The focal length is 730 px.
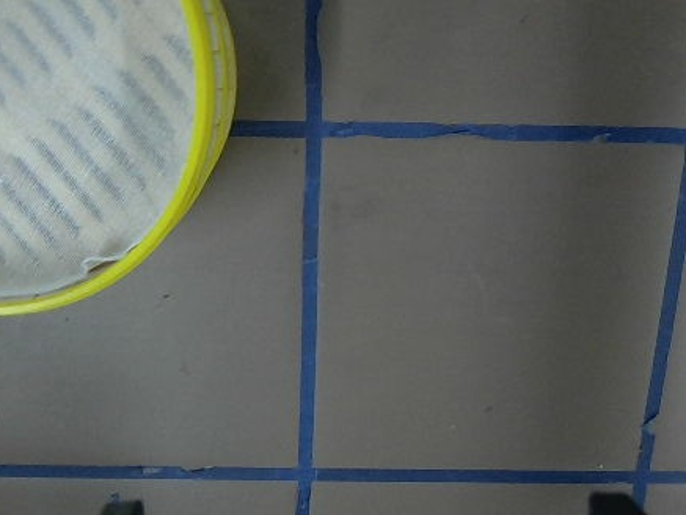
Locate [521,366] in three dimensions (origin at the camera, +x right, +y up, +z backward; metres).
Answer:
(0.120, -0.073, -0.498)

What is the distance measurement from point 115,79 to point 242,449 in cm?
27.1

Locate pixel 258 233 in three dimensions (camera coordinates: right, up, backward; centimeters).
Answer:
(-5.4, 1.5, -46.2)

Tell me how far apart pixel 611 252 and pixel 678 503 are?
0.651 feet

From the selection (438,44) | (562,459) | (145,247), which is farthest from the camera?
(562,459)

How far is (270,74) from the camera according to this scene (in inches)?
17.19

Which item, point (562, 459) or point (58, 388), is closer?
point (58, 388)

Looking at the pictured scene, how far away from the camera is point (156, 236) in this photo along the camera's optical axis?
0.339 m

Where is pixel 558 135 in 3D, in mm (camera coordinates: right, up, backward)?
(133, 75, -458)

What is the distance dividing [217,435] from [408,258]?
7.03 inches

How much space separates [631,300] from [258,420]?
0.261m

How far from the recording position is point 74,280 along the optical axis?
1.179 ft

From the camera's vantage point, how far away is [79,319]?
46.9cm

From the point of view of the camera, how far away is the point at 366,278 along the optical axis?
47.5 centimetres

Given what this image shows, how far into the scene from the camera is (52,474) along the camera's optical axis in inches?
19.63

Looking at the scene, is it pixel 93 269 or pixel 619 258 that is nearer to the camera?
pixel 93 269

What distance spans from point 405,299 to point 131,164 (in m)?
0.205

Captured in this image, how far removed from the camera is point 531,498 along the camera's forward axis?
1.724 ft

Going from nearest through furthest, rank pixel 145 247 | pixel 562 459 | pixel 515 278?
pixel 145 247 < pixel 515 278 < pixel 562 459

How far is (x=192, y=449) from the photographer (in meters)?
0.500

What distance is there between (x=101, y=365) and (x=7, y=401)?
0.070 m

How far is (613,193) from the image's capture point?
1.542ft

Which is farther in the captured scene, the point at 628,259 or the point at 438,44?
the point at 628,259
